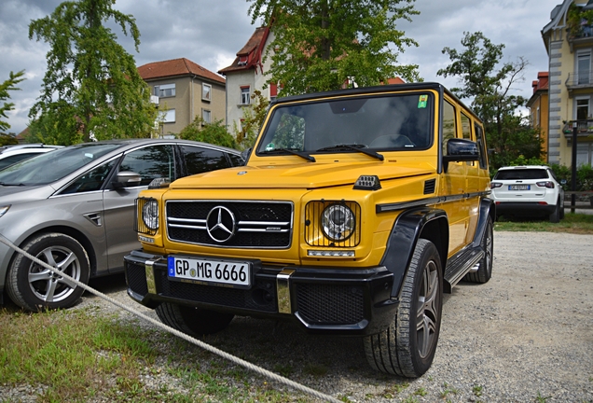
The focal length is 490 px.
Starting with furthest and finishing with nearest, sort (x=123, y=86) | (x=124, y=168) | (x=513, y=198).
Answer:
(x=123, y=86) > (x=513, y=198) > (x=124, y=168)

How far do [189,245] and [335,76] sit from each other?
12.5 meters

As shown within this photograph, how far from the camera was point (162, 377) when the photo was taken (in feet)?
10.3

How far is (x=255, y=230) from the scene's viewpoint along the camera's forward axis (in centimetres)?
283

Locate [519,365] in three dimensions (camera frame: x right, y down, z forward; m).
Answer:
(1.51, 1.11, 3.34)

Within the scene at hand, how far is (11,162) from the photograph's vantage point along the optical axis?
897 centimetres

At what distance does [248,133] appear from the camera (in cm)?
2859

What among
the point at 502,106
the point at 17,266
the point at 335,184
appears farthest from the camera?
the point at 502,106

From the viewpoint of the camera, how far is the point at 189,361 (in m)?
3.41

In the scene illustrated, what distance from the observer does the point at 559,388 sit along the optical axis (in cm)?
297

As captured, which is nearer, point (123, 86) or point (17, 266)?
point (17, 266)

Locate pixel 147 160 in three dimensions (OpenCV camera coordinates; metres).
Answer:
(-1.70, -0.46, 5.64)

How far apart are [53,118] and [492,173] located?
72.3 ft

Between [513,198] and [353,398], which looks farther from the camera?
[513,198]

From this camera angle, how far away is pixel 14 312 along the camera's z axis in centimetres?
446

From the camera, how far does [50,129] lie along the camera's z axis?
18.0 m

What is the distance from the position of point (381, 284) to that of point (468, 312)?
2.47m

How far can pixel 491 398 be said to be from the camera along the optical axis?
2.85 meters

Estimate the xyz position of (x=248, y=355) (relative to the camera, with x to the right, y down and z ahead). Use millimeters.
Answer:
(-345, 1108, 3537)

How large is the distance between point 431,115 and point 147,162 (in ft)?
10.7

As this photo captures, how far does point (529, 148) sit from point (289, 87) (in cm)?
2170

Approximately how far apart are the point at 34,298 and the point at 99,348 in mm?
1213

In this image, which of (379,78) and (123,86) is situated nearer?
(379,78)
